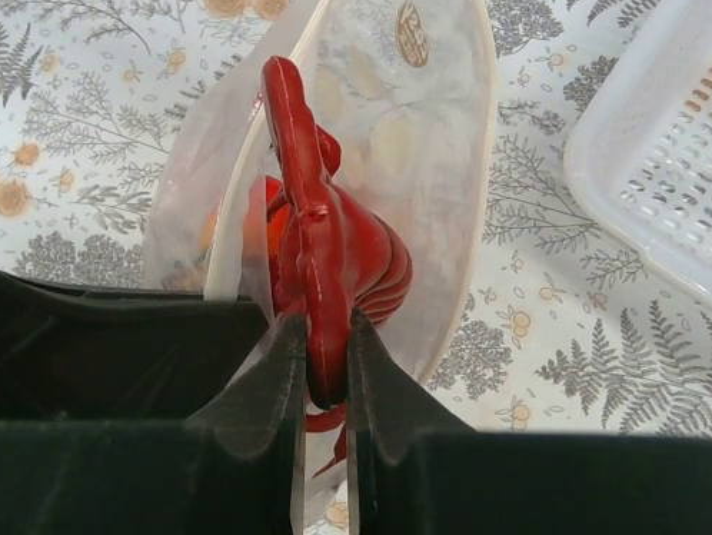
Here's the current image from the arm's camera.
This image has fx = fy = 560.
The depth of pixel (9, 432) is 0.034 meters.
From the viewpoint of this photo, pixel (0, 385) is 0.114 meters away.
The front-to-back separation from pixel (654, 261) back to pixel (545, 136) is 0.120 meters.
Looking at pixel (178, 411) and pixel (63, 362), the camera sits closer to pixel (63, 362).
The camera's distance to pixel (431, 412) comes out to 0.084 meters.
The Euclidean distance from pixel (63, 362) to pixel (178, 411) measures 0.046 meters.
Straight-line distance, pixel (654, 261) to pixel (0, 385): 0.271 meters.
